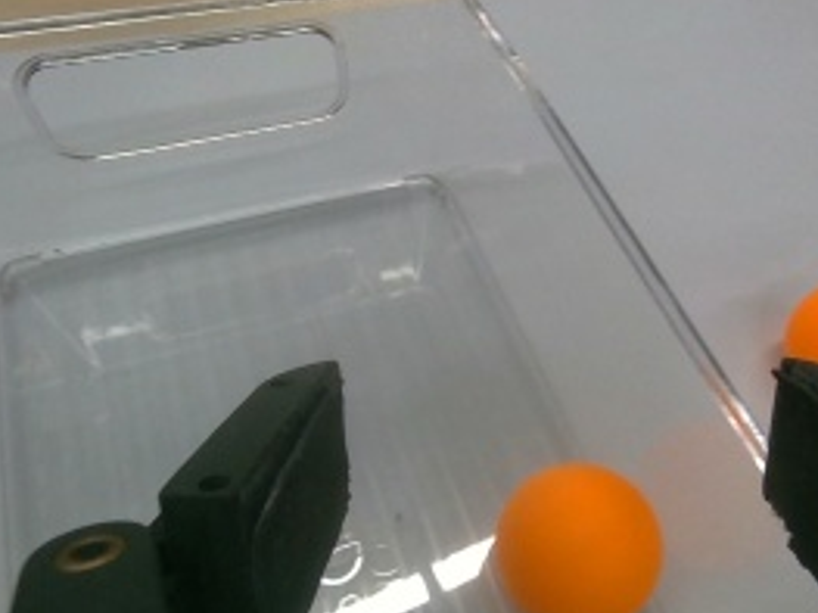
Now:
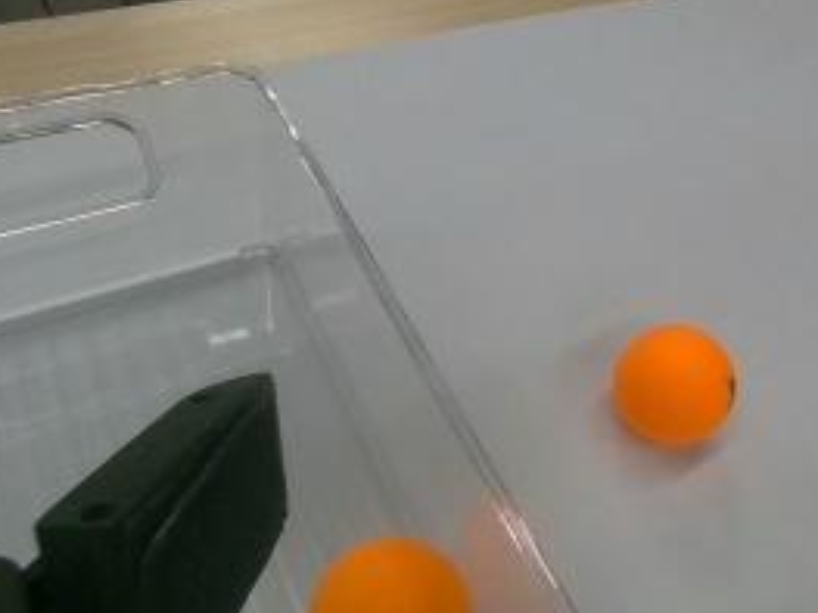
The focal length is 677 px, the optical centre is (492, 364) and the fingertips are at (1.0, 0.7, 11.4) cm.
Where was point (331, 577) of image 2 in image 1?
[516, 500]
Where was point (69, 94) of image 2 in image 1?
out of view
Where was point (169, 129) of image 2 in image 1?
[367, 43]
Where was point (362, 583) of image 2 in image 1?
[548, 508]
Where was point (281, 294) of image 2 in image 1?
[442, 225]
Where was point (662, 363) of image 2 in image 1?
out of view
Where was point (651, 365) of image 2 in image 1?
out of view
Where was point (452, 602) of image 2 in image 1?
[642, 533]
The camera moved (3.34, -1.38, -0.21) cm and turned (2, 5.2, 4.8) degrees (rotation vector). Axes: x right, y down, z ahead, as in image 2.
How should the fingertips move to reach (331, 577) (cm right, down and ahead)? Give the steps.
Same point in image 1: (516, 500)
Lens distortion: small
With the camera's turn undone = (516, 500) rotated by (-2, -5.2, -4.8) degrees = (467, 525)
Disparity in x = 467 - 331 = 136 px
Pixels from centre = 467 - 492 = -25 px
Depth = (focal length * move right - pixels from centre * move ahead) / disparity = (677 * 3.34 - (-25) * (-0.21)) / 136 = (2261.18 - 5.25) / 136 = 2255.93 / 136 = 16.6 cm
Right of the camera = (x - centre x) * depth / focal length = (331 - 492) * 16.6 / 677 = -3.9 cm
Down from the camera = (y - centre y) * depth / focal length = (577 - 364) * 16.6 / 677 = 5.2 cm
Offset = (right, down, depth) - fingertips = (-3.9, 5.2, 16.6) - (1.0, 0.7, 11.4) = (-4.9, 4.5, 5.2) cm
Between the fingers? no
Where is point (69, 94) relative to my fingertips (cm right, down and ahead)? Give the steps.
Same point in image 1: out of view, so can't triangulate
Estimated depth ≈ 17.8 cm
Right of the camera = (x - centre x) * depth / focal length = (69 - 492) * 17.8 / 677 = -11.1 cm
Down from the camera = (y - centre y) * depth / focal length = (94 - 364) * 17.8 / 677 = -7.1 cm
Offset = (right, down, depth) - fingertips = (-11.1, -7.1, 17.8) - (1.0, 0.7, 11.4) = (-12.1, -7.8, 6.4) cm
Between the fingers? no
